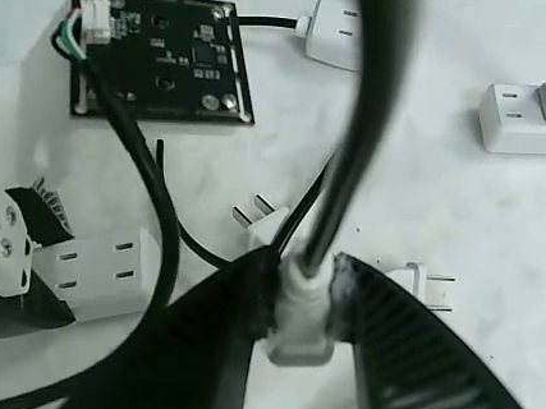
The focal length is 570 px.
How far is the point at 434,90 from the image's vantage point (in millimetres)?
283

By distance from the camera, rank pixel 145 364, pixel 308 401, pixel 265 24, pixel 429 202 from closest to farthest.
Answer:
pixel 145 364
pixel 308 401
pixel 429 202
pixel 265 24

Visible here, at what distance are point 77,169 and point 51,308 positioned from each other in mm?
87

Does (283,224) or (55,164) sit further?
(55,164)

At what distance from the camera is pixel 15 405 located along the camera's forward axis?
0.23 meters

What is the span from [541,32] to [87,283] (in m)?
0.26

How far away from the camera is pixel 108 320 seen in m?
0.24

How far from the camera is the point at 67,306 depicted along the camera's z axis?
220 mm

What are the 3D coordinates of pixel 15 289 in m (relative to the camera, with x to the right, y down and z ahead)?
(-0.074, 0.024, 0.178)

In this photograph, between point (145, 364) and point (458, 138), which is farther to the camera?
point (458, 138)

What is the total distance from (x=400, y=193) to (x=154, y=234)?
0.11 meters

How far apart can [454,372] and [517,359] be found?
150 millimetres

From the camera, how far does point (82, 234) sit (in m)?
0.26

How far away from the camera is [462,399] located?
84mm

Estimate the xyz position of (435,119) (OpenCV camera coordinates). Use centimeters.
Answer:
(7.9, -4.2, 27.5)

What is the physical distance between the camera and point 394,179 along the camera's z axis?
26.1cm

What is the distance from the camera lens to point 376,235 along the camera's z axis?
24.9 cm

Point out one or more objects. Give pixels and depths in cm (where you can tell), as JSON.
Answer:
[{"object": "two-prong plug", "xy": [293, 335], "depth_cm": 12.7}, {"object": "dark circuit board", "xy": [159, 60]}]
